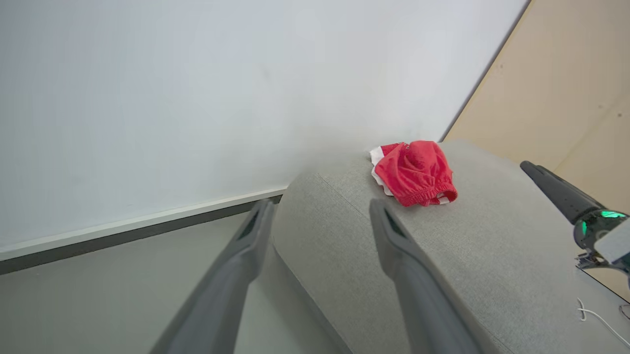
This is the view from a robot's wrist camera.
Looking through the camera, the point at [526, 246] is about 422 mm away.
Looking through the camera, the point at [273, 268] is about 651 mm away.
Looking through the camera, the tan panel at [566, 88] is about 1011 mm away.
Looking through the camera, the point at [135, 234] is about 570 mm away.
Looking through the camera, the point at [414, 119] is about 1162 mm away.
